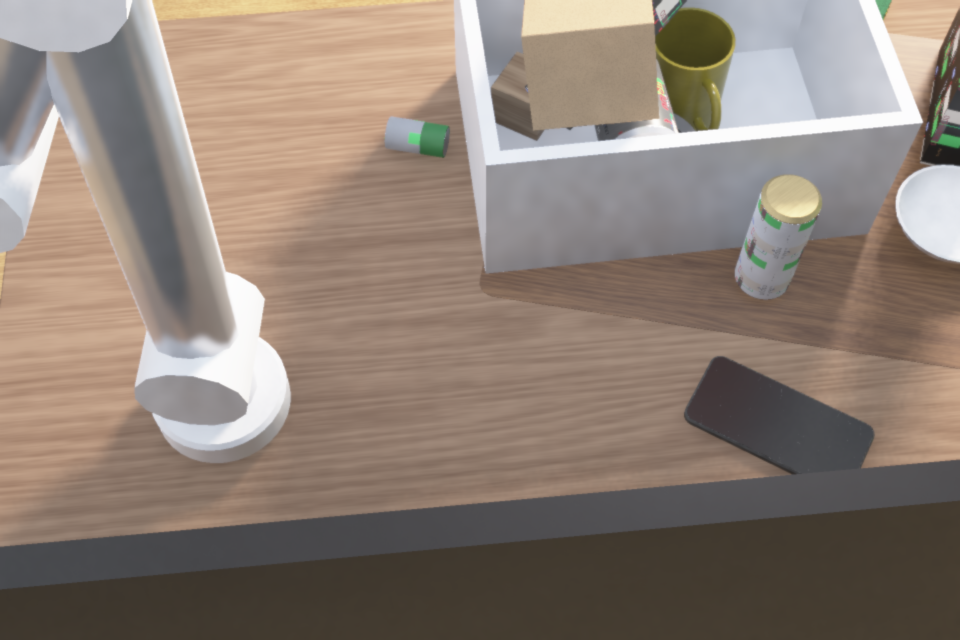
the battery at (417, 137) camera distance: 1208 millimetres
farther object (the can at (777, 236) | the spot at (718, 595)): the can at (777, 236)
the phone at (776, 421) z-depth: 1071 millimetres
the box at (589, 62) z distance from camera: 1011 millimetres
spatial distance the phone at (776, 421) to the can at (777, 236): 165 millimetres
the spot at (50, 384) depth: 1101 millimetres
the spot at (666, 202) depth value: 1093 millimetres
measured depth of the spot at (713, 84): 1160 millimetres
